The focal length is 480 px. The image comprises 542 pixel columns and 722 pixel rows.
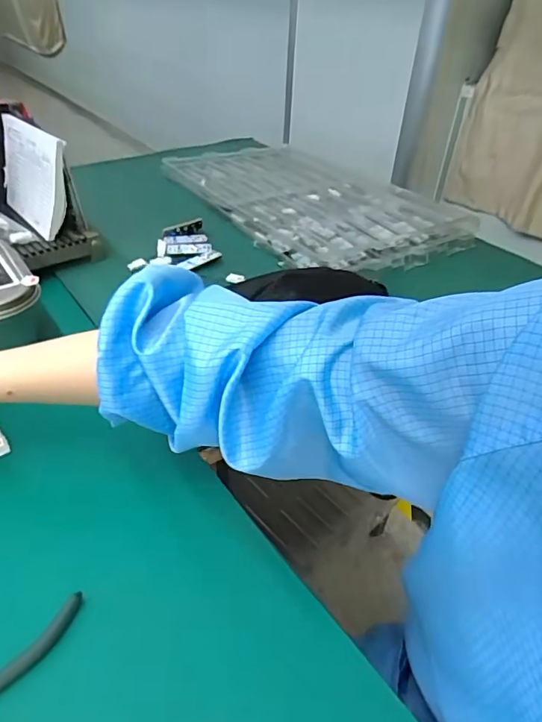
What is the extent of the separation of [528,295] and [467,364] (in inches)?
1.72

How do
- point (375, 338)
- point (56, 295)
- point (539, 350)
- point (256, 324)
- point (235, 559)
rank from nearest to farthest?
point (539, 350) → point (375, 338) → point (256, 324) → point (235, 559) → point (56, 295)

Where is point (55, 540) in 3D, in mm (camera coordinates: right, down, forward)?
(-169, 141, 376)

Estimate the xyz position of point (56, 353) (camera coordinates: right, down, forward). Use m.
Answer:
(-0.169, -0.006, 0.376)

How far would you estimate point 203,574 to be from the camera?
0.36 meters

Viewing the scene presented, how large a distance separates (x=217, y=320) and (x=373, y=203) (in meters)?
0.65

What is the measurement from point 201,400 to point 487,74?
1.65 meters

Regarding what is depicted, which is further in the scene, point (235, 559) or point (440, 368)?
point (235, 559)

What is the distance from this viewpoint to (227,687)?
0.31 meters

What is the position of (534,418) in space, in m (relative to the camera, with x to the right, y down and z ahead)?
(0.121, 0.026, 0.219)

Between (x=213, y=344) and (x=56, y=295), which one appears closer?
(x=213, y=344)

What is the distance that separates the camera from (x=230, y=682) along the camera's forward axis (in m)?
0.31

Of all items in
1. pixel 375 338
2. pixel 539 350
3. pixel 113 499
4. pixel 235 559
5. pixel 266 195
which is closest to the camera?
pixel 539 350

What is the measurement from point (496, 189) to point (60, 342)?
1566 mm

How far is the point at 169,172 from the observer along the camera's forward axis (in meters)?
0.94

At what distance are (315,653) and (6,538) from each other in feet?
0.82

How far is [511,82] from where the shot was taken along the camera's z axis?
4.699 ft

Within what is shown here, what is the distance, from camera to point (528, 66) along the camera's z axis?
4.628 ft

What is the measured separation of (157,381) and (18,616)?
7.22 inches

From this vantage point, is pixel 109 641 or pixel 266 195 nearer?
pixel 109 641

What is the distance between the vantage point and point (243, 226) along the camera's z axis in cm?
78.7

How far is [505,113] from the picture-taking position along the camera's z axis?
56.47 inches

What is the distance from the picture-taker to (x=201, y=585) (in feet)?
1.17
